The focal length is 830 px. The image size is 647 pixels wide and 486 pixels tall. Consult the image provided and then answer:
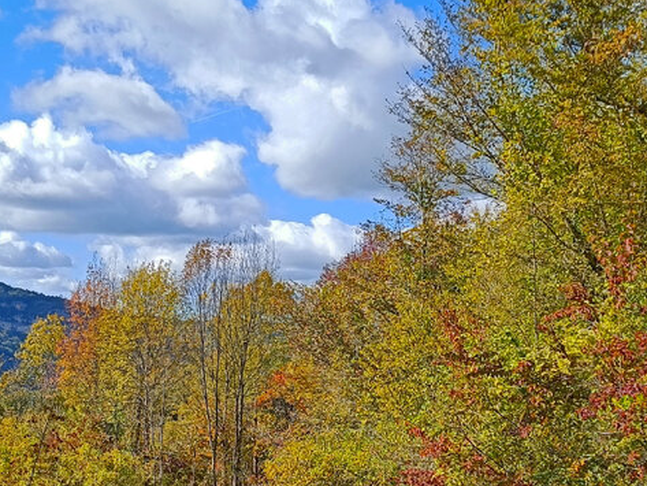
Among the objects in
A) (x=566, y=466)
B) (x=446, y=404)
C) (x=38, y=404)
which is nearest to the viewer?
(x=566, y=466)

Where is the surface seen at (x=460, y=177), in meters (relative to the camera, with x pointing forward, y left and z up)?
(17.47, -2.90, 1.35)

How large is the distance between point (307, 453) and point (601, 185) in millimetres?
9226

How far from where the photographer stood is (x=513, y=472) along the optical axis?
1079cm

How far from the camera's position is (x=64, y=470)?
441 inches

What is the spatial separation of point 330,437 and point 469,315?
16.5 feet

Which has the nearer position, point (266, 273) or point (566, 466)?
point (566, 466)

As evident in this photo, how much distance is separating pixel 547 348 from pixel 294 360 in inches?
973

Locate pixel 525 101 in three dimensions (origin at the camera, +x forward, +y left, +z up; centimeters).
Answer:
(1409, -344, 236)

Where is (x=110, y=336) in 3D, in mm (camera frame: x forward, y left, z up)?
(37610, 9629, -4274)

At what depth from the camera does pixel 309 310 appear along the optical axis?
30.3 meters

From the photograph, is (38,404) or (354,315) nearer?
(354,315)

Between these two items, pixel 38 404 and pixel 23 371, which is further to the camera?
pixel 23 371

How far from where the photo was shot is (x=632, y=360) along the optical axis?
9279 mm

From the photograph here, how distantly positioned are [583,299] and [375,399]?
7862 mm

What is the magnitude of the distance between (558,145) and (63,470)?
9057 millimetres

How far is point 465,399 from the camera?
1173 cm

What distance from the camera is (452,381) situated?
1218cm

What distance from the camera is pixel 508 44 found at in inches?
567

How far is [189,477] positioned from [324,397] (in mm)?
19176

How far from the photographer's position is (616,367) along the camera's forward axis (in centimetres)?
935

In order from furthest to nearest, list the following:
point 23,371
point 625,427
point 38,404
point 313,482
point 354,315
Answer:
point 23,371 → point 38,404 → point 354,315 → point 313,482 → point 625,427

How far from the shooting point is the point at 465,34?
16435 mm
